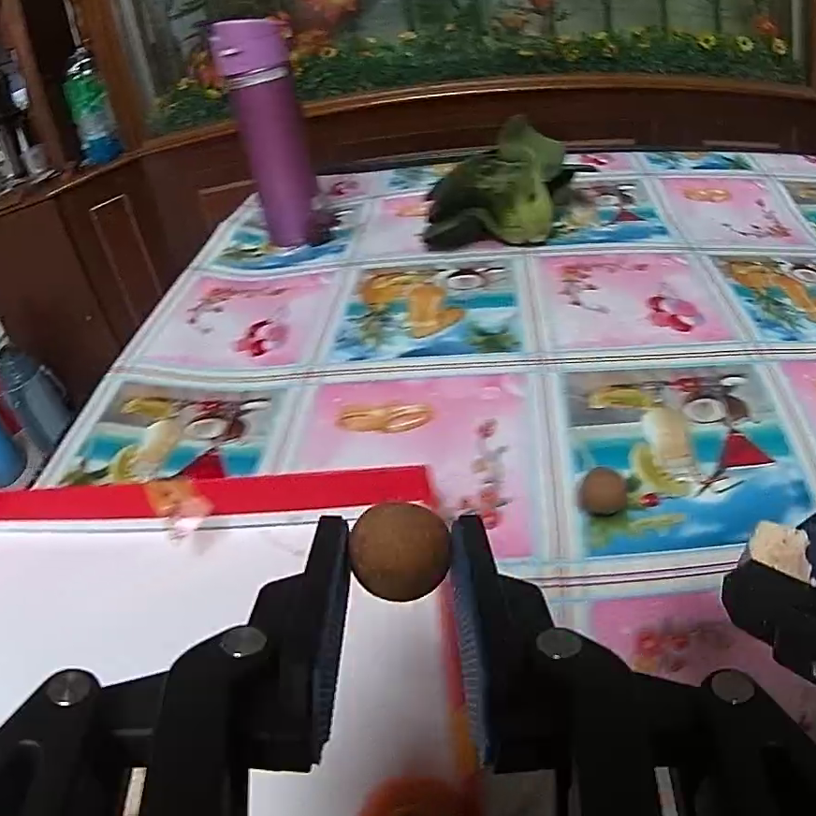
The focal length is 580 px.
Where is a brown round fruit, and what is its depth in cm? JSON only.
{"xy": [399, 544], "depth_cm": 10.8}
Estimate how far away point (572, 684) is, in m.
0.069
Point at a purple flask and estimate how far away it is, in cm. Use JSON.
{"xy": [248, 50], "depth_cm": 41.2}
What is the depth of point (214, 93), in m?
1.231
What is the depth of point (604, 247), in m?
0.442
